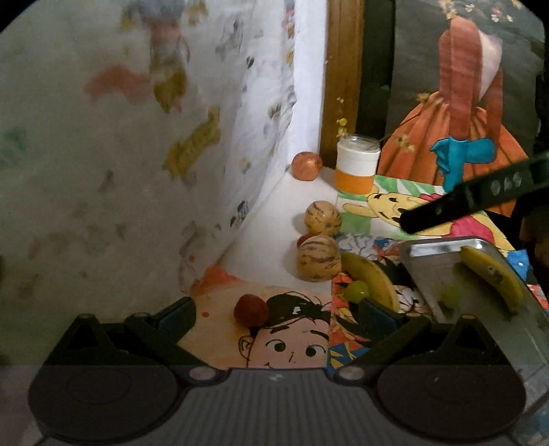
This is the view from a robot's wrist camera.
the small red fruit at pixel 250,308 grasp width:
0.033 metres
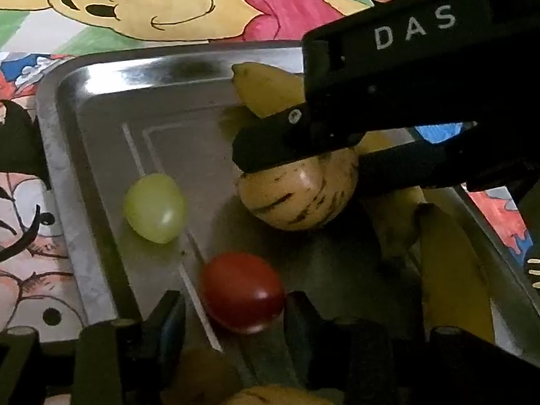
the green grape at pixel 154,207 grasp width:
0.026 metres
